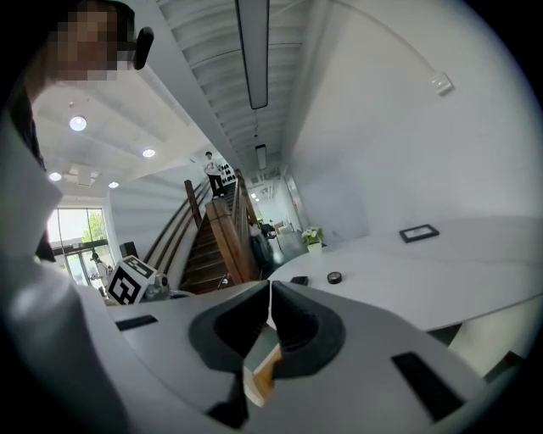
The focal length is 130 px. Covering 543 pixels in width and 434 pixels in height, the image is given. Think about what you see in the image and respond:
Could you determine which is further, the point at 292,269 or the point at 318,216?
the point at 318,216

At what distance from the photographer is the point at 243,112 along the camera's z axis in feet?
5.289

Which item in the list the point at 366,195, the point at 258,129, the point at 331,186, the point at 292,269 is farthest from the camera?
the point at 258,129

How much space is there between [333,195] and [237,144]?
2.122 meters

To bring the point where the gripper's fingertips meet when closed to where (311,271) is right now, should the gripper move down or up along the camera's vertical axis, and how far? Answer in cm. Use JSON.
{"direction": "down", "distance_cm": 18.1}

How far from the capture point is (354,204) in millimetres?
1241

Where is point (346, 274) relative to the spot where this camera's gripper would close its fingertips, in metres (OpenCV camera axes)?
(0.270, 0.150, 0.296)

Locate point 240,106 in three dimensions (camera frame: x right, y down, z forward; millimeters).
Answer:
(-479, -1618, 1472)

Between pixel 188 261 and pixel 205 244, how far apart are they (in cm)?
45.7

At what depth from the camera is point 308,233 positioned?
0.639 m

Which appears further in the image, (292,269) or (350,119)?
(350,119)

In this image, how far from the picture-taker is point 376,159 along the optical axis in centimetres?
76.4

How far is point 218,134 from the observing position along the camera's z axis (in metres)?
1.655

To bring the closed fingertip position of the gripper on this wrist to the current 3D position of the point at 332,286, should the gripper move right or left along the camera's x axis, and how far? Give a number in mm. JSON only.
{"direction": "right", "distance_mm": 202}

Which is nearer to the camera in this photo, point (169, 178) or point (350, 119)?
point (350, 119)

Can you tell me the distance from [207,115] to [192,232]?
241.1 cm

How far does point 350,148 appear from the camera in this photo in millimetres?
984

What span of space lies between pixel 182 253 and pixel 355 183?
288.6cm

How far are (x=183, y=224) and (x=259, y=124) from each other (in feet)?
8.411

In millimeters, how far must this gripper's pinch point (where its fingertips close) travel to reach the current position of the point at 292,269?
543

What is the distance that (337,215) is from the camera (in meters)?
1.689

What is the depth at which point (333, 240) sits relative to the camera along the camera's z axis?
2.059 meters

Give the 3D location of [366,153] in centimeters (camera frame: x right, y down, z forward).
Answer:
(74.8, -52.2, 82.6)

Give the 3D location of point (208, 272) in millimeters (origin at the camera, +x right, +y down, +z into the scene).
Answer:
(-1053, 882, 1840)

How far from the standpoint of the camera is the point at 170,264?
5.595 ft

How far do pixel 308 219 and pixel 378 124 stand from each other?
8.667ft

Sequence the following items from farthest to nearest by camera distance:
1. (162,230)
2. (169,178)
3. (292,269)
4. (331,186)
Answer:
(169,178) > (162,230) > (331,186) > (292,269)
